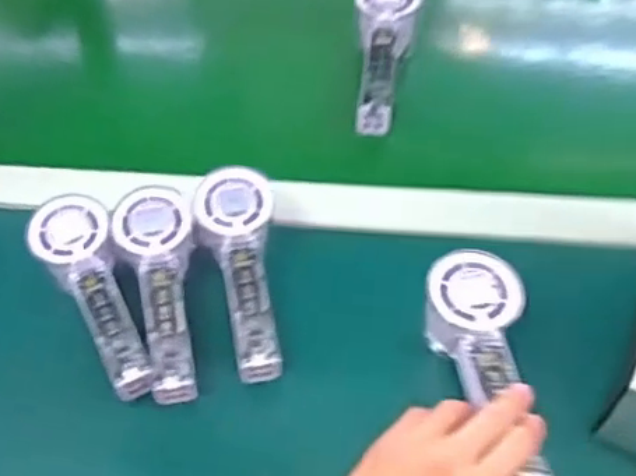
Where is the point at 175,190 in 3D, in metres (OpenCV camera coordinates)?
(-0.106, -0.035, 0.594)

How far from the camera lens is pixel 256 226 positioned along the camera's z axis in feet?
1.888

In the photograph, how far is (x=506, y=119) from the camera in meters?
1.238

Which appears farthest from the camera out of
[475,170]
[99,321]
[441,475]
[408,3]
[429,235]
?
[475,170]

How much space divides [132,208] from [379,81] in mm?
247

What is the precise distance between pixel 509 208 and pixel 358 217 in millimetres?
110

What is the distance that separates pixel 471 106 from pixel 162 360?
827 millimetres

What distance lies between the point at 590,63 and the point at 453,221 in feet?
0.934

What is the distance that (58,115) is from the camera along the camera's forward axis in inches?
53.70

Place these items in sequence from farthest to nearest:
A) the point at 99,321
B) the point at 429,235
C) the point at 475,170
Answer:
the point at 475,170, the point at 429,235, the point at 99,321

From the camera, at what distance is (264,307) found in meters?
0.553

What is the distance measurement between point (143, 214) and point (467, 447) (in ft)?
0.890

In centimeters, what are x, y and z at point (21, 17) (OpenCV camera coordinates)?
(-47.7, -35.7, 125.6)

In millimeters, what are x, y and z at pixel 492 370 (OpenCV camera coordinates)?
(108, 83, 523)

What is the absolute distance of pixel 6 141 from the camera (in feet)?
4.309

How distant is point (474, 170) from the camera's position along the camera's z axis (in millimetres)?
1272

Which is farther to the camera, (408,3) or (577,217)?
(408,3)

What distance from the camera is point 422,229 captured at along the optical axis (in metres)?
0.611

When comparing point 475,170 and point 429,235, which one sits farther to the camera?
point 475,170

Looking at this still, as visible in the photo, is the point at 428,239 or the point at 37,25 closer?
the point at 428,239

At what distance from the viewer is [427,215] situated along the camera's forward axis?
61.1 centimetres

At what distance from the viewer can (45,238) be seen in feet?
1.825
